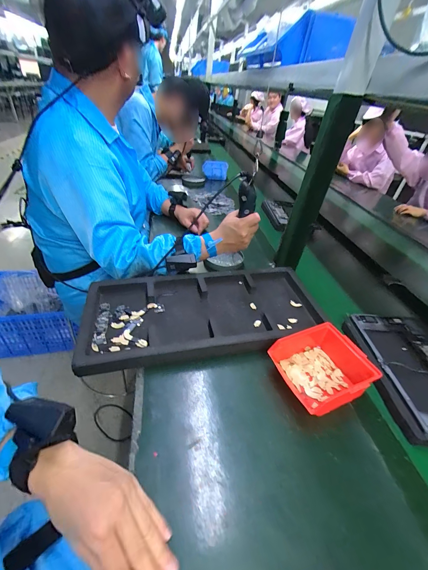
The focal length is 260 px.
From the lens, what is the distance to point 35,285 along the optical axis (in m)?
1.310

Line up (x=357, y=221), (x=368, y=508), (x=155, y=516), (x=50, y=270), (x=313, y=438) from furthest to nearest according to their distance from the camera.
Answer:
1. (x=357, y=221)
2. (x=50, y=270)
3. (x=313, y=438)
4. (x=368, y=508)
5. (x=155, y=516)

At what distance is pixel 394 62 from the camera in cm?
39.6

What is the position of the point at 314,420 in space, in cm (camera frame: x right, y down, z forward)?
(15.7, 21.2, 40.2)

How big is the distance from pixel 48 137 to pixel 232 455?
0.716 m

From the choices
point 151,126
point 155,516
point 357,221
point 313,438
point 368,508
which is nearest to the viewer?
point 155,516

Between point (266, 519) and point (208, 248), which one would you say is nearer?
point (266, 519)

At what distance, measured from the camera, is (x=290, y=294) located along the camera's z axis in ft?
2.043

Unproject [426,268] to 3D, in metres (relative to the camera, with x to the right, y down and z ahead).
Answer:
(1.112, -0.087, 1.348)

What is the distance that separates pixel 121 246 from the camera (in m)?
0.591

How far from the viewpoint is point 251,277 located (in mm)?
630

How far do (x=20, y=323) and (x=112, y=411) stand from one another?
21.54 inches

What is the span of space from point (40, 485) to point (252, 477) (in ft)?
0.811

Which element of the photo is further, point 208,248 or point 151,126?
point 151,126

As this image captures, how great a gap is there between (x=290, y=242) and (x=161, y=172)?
0.842 metres

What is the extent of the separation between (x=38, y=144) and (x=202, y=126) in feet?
2.931

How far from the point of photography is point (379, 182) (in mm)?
1546

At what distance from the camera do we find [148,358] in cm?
43.5

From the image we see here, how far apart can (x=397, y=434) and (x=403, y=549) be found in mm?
137

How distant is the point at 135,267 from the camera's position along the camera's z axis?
0.603 meters

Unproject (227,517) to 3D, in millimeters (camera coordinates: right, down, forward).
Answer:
(16, 275, 304)

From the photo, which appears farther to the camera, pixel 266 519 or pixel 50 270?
pixel 50 270

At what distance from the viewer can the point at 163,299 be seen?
1.900ft
